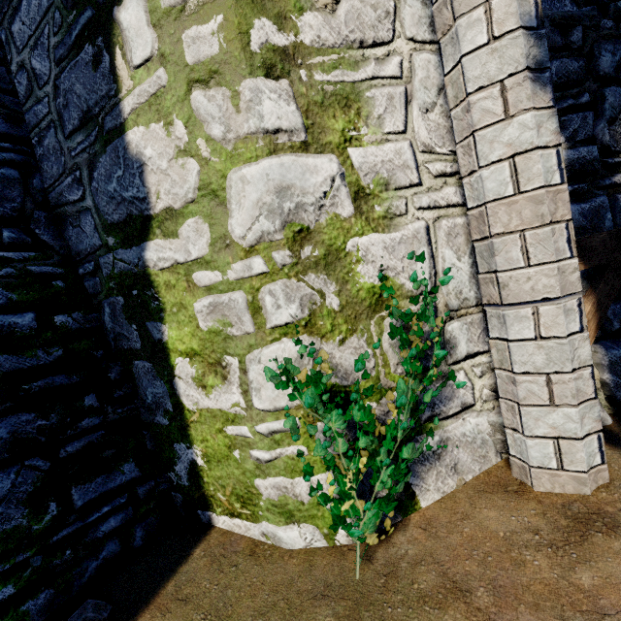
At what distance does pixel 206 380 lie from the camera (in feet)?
8.57

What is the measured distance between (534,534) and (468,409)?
87cm

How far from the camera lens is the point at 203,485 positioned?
2.91 meters

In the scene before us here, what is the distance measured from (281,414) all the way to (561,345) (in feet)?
6.61

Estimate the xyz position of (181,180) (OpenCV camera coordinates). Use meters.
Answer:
(-0.96, -0.97, 2.32)

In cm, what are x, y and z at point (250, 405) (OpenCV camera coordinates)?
(-46, 73, 240)

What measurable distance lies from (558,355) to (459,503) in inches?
54.3

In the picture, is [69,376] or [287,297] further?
[69,376]

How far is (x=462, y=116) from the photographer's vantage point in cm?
222

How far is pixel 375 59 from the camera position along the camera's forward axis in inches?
91.8

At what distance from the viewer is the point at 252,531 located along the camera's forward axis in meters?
2.67

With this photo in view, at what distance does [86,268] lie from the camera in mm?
3236

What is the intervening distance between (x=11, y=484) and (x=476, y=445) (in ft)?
12.4

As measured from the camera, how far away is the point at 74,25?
8.58 feet

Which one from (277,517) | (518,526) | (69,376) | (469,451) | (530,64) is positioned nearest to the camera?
(530,64)

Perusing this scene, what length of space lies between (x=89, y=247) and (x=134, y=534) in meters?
2.79

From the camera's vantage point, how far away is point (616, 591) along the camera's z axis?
1.66 meters

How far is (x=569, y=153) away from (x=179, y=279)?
3.59 metres

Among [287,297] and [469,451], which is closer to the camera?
[287,297]

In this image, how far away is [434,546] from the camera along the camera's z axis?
221 centimetres

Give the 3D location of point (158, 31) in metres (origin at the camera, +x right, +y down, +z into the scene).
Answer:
(-1.06, -1.95, 2.17)

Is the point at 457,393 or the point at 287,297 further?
the point at 457,393

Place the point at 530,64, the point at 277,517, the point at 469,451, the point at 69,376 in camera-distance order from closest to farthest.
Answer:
the point at 530,64 → the point at 277,517 → the point at 469,451 → the point at 69,376
